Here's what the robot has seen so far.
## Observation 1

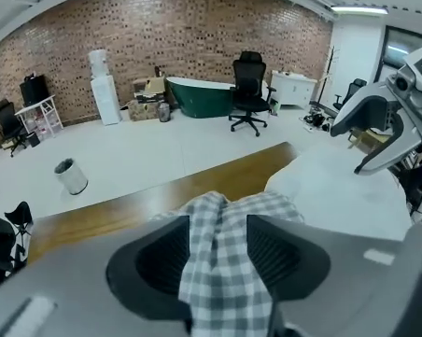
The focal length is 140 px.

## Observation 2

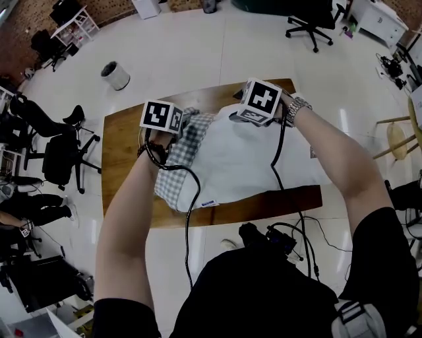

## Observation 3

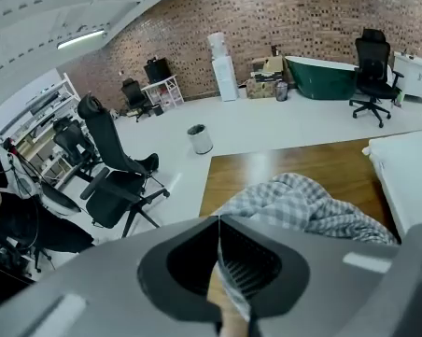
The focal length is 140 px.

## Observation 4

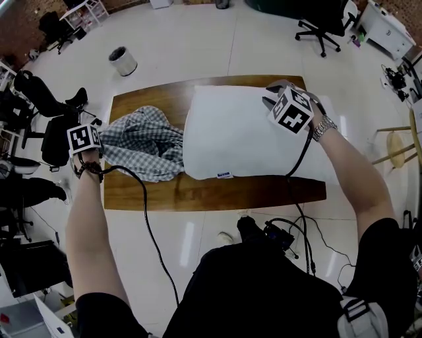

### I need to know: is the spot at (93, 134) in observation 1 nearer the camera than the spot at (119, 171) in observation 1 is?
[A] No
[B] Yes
[A] No

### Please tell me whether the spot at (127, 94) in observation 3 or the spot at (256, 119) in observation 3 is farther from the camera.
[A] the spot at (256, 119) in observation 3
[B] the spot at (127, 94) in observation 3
[B] the spot at (127, 94) in observation 3

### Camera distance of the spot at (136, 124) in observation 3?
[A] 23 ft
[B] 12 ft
[B] 12 ft

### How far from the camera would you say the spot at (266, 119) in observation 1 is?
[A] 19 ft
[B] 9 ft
[B] 9 ft

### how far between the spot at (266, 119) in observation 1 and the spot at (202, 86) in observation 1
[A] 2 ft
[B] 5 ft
[B] 5 ft

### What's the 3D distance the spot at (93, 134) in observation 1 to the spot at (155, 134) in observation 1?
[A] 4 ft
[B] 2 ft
[A] 4 ft

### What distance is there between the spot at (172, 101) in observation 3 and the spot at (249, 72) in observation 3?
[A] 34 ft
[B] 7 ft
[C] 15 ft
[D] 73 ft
[B] 7 ft

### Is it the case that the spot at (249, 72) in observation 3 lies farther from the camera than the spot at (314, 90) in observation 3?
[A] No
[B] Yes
[B] Yes

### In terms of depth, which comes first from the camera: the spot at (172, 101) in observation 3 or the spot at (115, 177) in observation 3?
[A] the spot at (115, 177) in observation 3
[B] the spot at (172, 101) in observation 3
[A] the spot at (115, 177) in observation 3

